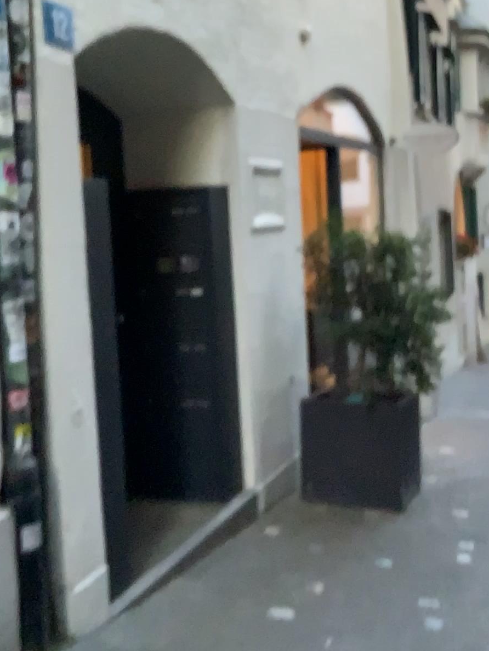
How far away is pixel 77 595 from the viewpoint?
3365 mm

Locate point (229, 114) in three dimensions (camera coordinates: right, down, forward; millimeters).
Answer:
(-82, -1132, 4721)

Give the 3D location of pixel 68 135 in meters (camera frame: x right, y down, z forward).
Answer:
(-0.63, -0.68, 3.16)

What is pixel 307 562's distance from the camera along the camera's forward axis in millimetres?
4211

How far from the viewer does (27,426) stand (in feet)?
10.0

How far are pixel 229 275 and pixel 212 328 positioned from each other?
303 millimetres

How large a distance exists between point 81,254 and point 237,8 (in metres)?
2.12

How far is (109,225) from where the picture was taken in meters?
4.80

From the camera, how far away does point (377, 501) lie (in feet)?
16.7

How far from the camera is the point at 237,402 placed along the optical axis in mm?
4879

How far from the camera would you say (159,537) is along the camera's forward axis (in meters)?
4.29

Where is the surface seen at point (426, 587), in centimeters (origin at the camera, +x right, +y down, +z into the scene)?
(78, 112, 391)

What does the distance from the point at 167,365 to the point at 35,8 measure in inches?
86.0

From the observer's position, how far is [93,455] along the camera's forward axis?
11.3 feet

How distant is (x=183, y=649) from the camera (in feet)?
10.5
